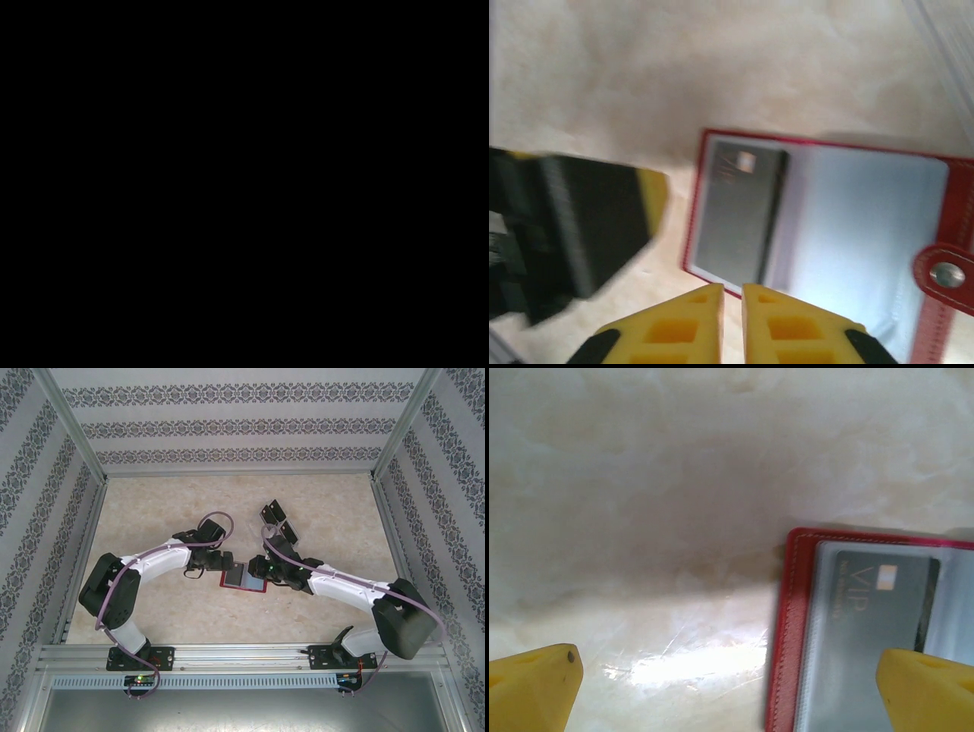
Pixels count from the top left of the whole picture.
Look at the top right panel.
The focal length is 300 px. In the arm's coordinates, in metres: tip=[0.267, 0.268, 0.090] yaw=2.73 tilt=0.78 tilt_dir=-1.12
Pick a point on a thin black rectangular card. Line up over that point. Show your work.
Thin black rectangular card: pixel (735, 205)
Going straight down, the gripper lands at: (826, 253)
Error right in the image ≈ -0.054 m
Error up in the image ≈ 0.024 m
Image right, in the arm's axes = (cos(yaw), sin(yaw)) = (cos(2.73), sin(2.73)) = (-0.916, 0.400)
Image up, in the arm's axes = (-sin(yaw), cos(yaw)) = (-0.400, -0.916)
Move = error right × image right + error up × image up = -0.054 × (-0.916, 0.400) + 0.024 × (-0.400, -0.916) = (0.040, -0.044) m
Goal = tip + move = (0.267, 0.268) + (0.040, -0.044) = (0.307, 0.224) m
Length of the move = √(0.040² + (-0.044)²) = 0.059 m
Lined up before moving (within 0.02 m)? 0.059 ≥ 0.02, so no
